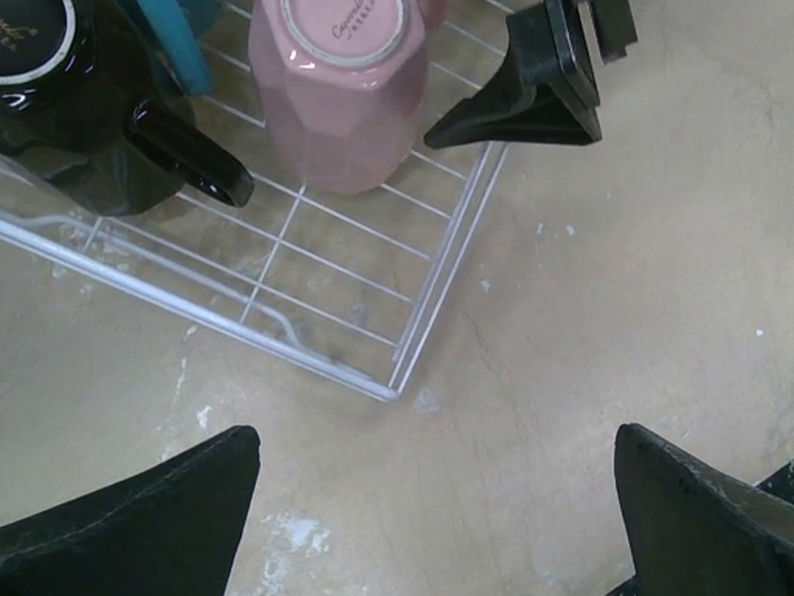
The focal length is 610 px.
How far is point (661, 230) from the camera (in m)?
0.430
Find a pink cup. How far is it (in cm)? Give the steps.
Position in the image: (338, 30)
Edges: (250, 54), (423, 87)
Apparent span = √((423 − 250)² + (87 − 54)²) = 176 px
Physical span ≈ 7.4 cm
Depth = focal length × physical span ÷ apparent span = 610 × 7.4 ÷ 176 = 25.6 cm
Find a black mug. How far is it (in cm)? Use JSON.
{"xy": [69, 95], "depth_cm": 21.2}
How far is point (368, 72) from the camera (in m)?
0.240
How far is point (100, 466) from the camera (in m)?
0.345
